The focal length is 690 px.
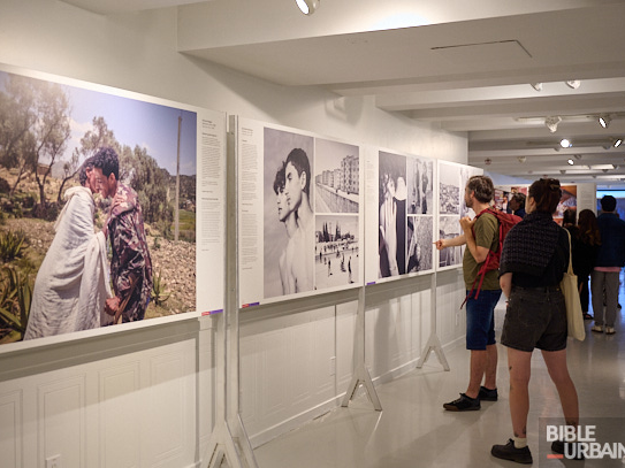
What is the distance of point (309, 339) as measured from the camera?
19.0 feet

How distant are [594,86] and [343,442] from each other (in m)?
3.99

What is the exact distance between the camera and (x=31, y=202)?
3.19 metres

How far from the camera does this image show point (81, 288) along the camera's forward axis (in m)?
3.43

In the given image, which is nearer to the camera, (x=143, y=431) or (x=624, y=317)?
(x=143, y=431)

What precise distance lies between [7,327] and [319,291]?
9.44 feet

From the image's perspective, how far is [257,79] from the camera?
17.1 ft

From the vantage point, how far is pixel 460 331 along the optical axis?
954 cm

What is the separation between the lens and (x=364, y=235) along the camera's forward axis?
622 centimetres

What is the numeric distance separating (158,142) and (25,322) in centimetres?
128

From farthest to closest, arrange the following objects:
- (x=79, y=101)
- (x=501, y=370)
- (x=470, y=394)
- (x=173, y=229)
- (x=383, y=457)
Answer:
(x=501, y=370), (x=470, y=394), (x=383, y=457), (x=173, y=229), (x=79, y=101)

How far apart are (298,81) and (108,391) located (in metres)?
2.78

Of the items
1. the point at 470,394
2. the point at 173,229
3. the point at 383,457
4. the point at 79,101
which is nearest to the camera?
the point at 79,101

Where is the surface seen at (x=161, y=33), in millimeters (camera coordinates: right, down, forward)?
(-924, -1227, 4231)

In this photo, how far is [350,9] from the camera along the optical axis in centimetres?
399

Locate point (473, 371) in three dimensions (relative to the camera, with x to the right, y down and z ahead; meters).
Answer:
(1.42, 1.21, 6.12)

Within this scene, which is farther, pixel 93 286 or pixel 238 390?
pixel 238 390

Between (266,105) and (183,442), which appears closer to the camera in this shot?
(183,442)

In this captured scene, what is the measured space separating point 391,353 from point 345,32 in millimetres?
4171

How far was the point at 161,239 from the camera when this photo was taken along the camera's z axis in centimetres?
396

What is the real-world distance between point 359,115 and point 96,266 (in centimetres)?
391

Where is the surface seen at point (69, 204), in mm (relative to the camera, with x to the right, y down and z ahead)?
(-1191, -147, 3380)

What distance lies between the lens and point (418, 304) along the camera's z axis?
8.09 metres
